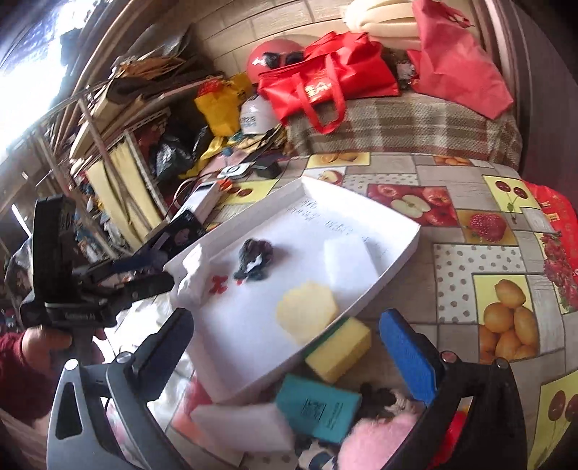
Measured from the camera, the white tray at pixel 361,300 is 20.7 centimeters away.
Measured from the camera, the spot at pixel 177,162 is 88.8 centimeters away.
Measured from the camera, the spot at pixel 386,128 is 51.0 centimeters away.
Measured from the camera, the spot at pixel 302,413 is 15.0 centimeters away.
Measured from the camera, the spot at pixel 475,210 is 27.0 centimeters away.
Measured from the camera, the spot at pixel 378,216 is 29.5 centimeters away.
